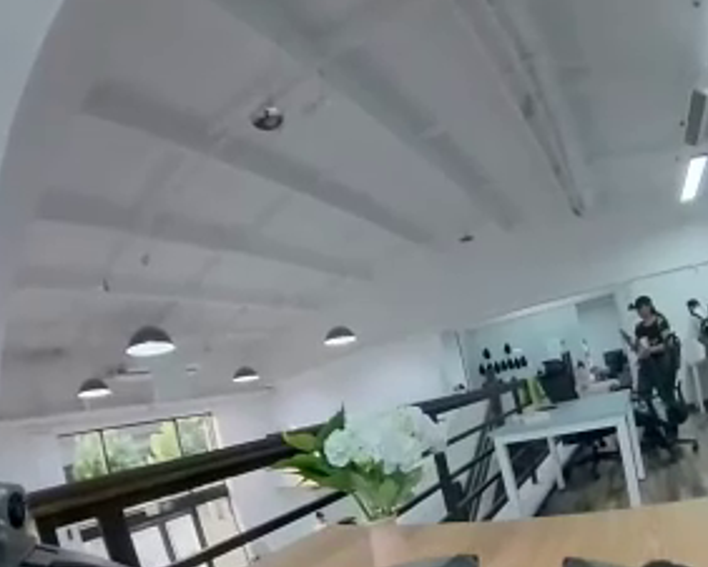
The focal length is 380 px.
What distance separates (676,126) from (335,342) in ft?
18.37

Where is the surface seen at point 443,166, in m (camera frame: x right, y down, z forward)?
(0.934, -1.345, 4.321)

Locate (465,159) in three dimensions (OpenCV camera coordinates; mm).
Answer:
(1158, -1428, 4200)

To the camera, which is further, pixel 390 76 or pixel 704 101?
pixel 390 76

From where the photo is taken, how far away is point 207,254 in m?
5.32

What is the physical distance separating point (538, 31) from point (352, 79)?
4.790 ft

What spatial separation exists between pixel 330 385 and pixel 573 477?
4257 mm

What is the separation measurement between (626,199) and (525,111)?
271.0 centimetres

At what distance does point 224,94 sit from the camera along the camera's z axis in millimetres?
3235

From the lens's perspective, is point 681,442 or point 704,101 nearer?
point 704,101

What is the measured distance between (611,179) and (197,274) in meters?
5.79

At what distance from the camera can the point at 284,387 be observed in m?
6.57

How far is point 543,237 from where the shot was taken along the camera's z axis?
5245mm

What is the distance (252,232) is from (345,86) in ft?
8.40

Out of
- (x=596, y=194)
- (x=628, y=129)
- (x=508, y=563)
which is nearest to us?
(x=508, y=563)

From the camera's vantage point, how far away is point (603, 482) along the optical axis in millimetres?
2224

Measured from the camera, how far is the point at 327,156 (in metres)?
4.16

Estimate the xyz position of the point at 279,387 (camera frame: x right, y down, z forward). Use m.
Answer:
(-1.310, 1.705, 6.623)

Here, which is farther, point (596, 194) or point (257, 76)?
point (596, 194)

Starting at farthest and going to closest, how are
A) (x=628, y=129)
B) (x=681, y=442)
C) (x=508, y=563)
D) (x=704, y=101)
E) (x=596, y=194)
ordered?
(x=596, y=194)
(x=628, y=129)
(x=681, y=442)
(x=704, y=101)
(x=508, y=563)

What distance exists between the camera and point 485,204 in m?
5.04

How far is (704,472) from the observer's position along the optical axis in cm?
166.4

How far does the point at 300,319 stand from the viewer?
688.0 centimetres
